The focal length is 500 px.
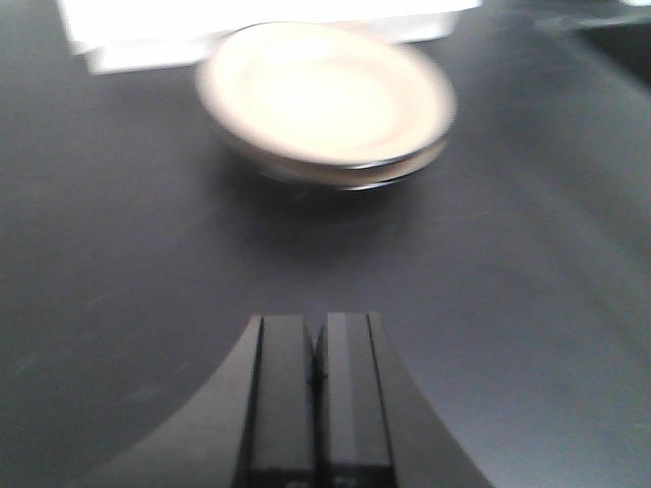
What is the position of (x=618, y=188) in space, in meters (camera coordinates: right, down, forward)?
(0.310, -0.034, 0.515)

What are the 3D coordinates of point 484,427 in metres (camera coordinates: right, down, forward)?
(0.114, 0.136, 0.336)

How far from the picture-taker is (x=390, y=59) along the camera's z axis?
51.8cm

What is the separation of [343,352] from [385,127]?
392mm

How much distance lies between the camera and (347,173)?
1.297ft

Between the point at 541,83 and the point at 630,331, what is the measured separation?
0.358 meters

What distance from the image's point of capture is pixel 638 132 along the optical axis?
59.0cm

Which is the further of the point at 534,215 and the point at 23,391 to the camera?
the point at 534,215

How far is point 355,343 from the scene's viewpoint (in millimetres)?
103

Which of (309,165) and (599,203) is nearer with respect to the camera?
(309,165)

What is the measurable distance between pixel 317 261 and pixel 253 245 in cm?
5.4

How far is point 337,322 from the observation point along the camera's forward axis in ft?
0.357

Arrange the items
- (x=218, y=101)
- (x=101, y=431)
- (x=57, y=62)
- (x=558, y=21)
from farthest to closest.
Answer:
(x=558, y=21), (x=57, y=62), (x=218, y=101), (x=101, y=431)

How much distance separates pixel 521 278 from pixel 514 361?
0.081 metres

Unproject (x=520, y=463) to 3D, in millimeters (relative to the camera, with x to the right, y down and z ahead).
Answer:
(132, 153, 323)

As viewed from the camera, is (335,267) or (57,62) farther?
(57,62)

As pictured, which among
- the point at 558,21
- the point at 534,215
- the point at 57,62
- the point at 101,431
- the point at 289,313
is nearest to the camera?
the point at 101,431

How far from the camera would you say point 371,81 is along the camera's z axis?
0.511m

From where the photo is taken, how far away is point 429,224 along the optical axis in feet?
1.495

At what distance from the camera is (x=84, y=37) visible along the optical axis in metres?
0.485

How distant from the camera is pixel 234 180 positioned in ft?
1.520

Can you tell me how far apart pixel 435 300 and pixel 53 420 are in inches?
10.83

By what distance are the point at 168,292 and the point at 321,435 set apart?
0.307 m
